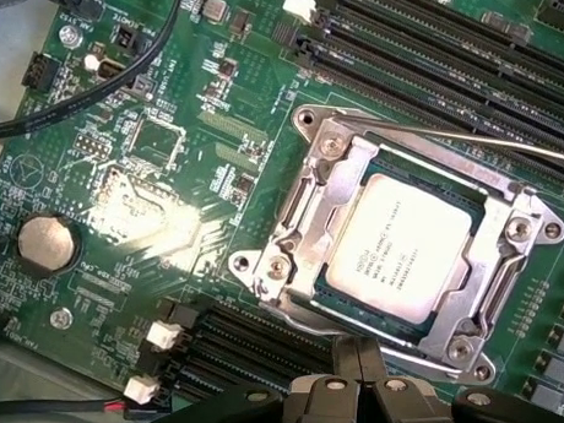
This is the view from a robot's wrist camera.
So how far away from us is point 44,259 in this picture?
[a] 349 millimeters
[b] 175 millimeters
b

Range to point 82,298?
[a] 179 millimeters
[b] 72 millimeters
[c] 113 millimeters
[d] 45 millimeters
a

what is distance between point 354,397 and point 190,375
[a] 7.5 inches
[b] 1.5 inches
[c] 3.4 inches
c

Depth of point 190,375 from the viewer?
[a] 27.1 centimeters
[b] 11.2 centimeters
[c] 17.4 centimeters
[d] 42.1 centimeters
c

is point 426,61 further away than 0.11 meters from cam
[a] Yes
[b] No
a

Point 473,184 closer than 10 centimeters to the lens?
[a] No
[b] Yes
a

